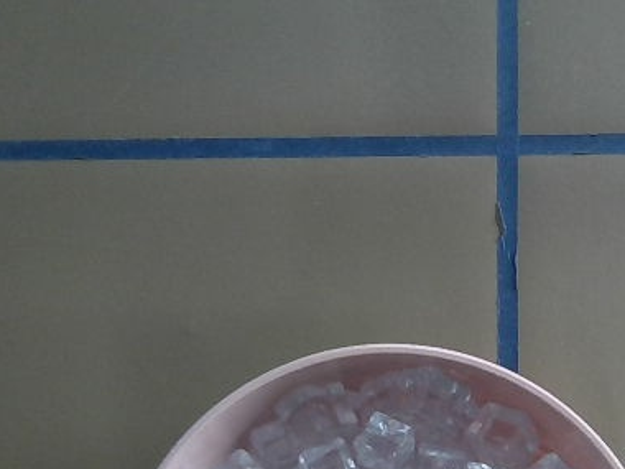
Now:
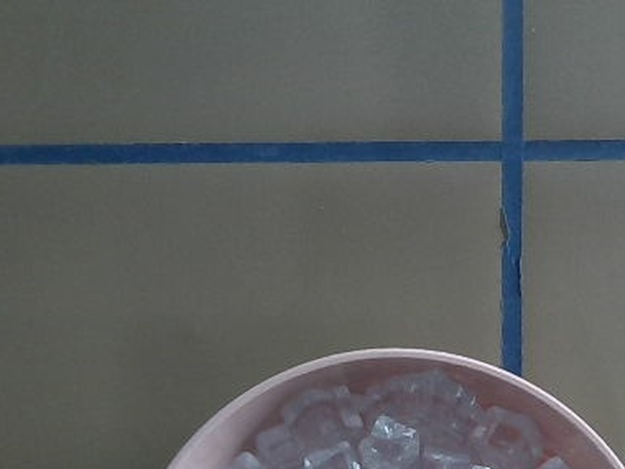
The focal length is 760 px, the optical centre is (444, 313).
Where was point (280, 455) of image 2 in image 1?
[274, 452]
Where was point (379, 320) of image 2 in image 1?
[374, 316]
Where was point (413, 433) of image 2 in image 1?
[408, 430]
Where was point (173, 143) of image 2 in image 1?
[166, 139]
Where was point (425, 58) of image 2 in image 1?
[419, 52]
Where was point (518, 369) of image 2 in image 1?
[515, 365]
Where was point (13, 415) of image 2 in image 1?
[7, 413]
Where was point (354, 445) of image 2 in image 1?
[349, 441]
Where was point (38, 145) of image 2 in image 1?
[30, 141]
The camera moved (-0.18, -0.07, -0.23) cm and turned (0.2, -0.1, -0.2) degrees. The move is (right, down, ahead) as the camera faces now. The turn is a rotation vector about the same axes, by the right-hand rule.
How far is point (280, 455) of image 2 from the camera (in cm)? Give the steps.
Same point in image 1: (274, 452)
Lens distortion: small
Without the rotation = (274, 452) rotated by (-0.2, 0.1, 0.2) degrees = (275, 454)
Parallax in x = 275 - 280 = -5 px, too small to triangulate
Estimated depth ≈ 32.0 cm
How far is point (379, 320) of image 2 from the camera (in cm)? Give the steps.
Same point in image 1: (374, 316)
Lens distortion: small
Without the rotation = (374, 316) rotated by (-0.2, 0.1, 0.2) degrees = (375, 318)
Parallax in x = 375 - 379 = -4 px, too small to triangulate
Estimated depth ≈ 37.7 cm
